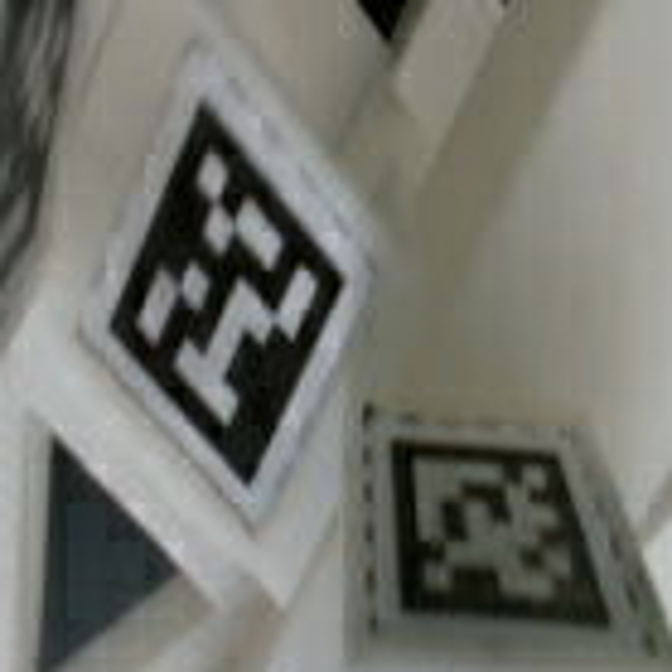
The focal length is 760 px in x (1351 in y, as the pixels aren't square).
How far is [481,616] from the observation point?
6.7 cm

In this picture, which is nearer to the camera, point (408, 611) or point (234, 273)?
point (408, 611)

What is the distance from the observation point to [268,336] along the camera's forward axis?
0.09 metres

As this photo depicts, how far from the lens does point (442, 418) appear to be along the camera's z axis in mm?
88

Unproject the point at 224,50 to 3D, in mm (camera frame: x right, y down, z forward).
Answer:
(-12, -17, 82)

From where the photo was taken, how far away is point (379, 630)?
65mm

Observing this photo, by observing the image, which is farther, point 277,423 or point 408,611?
point 277,423

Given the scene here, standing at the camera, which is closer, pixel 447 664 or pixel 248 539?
pixel 447 664

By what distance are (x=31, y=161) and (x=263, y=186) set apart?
0.02 meters

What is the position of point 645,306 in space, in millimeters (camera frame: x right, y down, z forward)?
(35, -2, 85)

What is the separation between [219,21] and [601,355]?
0.05 metres

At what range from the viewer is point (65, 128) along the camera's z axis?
8.1cm

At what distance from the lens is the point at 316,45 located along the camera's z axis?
158mm

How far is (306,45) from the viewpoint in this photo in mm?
158

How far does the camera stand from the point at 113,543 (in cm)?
21.0

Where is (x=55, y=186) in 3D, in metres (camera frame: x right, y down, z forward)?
(-0.029, -0.009, 0.083)

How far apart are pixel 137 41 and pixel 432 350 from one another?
0.04 m

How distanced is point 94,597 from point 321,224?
15.1cm

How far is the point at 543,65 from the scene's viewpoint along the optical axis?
3.35 inches

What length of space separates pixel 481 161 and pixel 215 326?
0.03 meters
